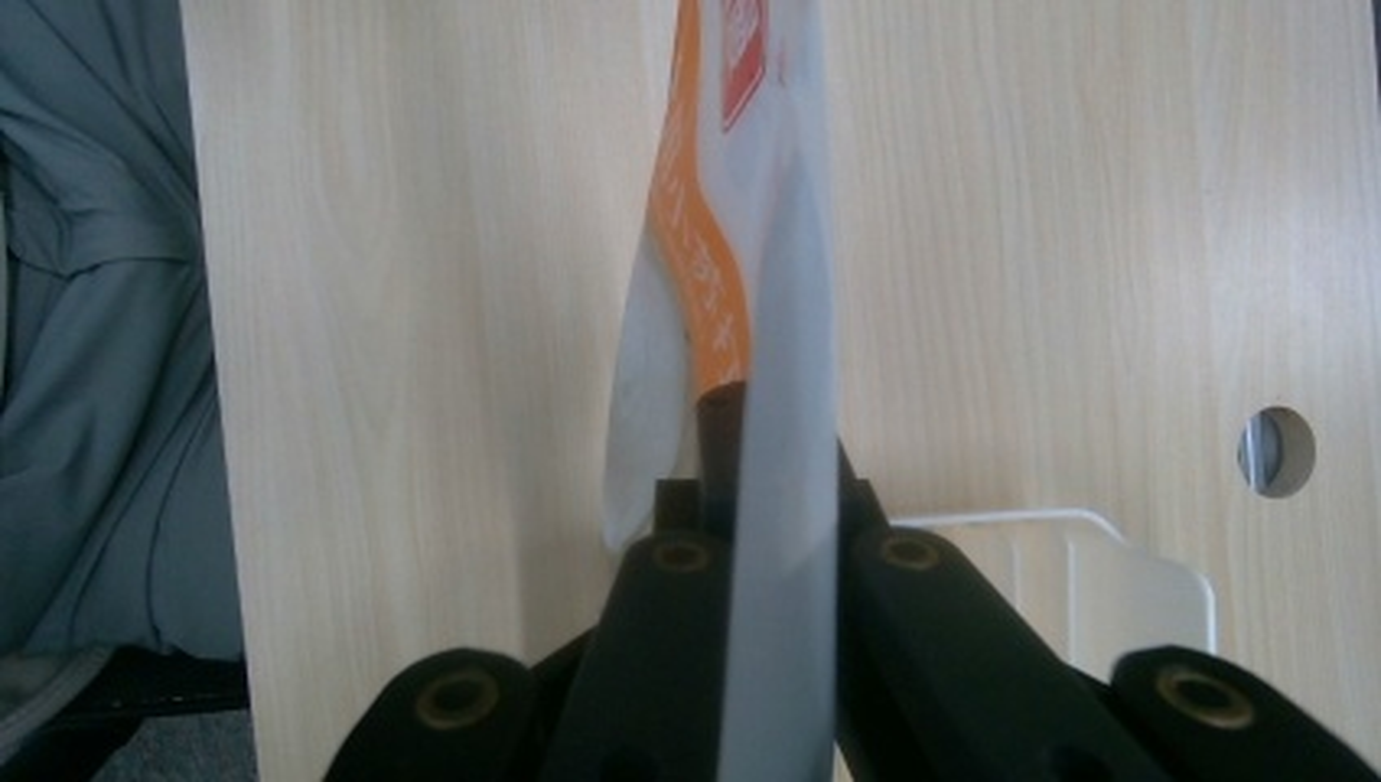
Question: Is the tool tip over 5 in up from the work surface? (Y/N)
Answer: Y

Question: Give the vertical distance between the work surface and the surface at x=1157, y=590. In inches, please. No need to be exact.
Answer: 3 in

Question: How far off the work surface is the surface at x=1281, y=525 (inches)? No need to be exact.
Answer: 0 in

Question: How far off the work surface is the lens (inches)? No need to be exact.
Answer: 13 in

